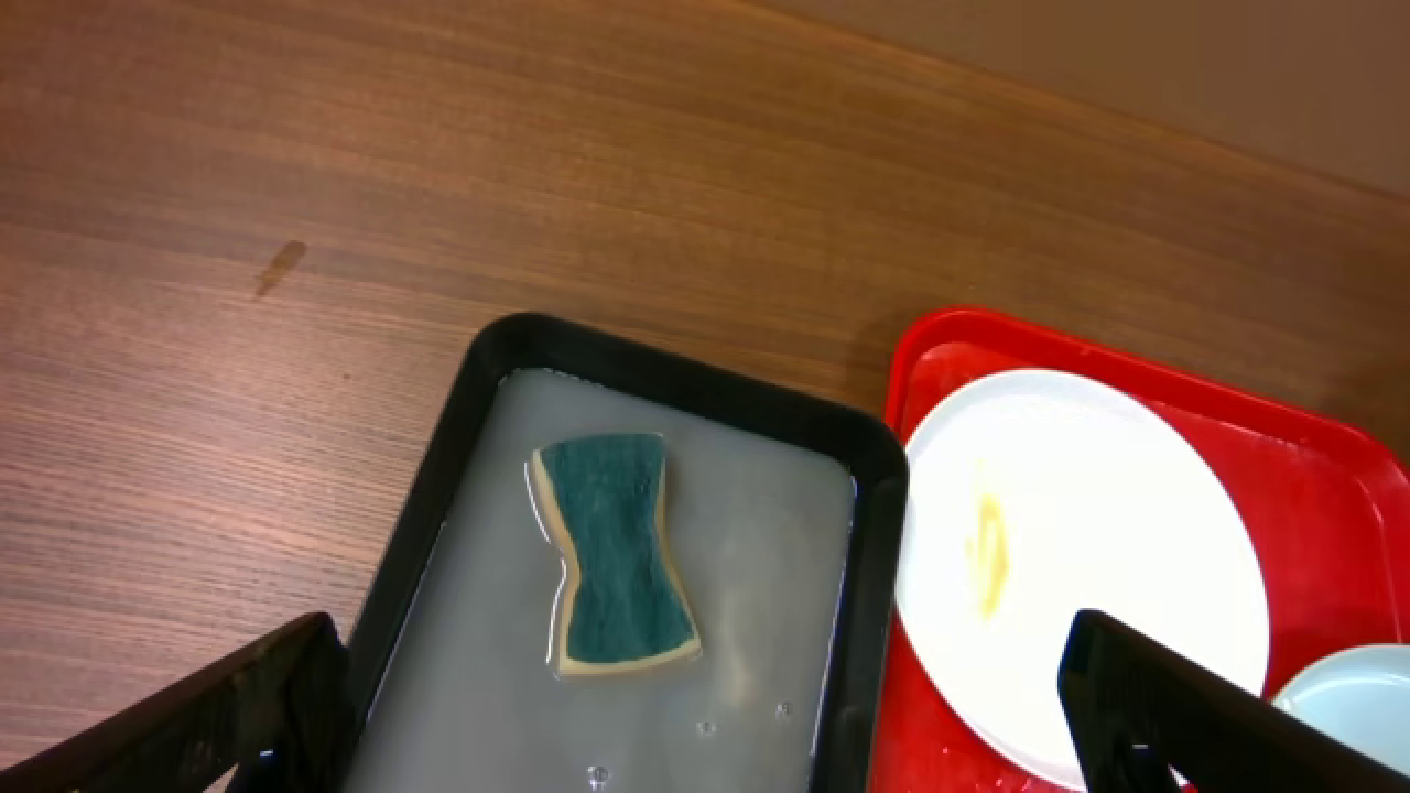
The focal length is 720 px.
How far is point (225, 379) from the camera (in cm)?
30.3
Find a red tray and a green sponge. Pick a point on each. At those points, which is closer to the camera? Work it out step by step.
Red tray: pixel (1314, 481), depth ≈ 38.3 cm
Green sponge: pixel (624, 631), depth ≈ 26.5 cm
Depths: 26.5 < 38.3
Answer: green sponge
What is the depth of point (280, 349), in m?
0.31
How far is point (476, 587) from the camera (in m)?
0.29
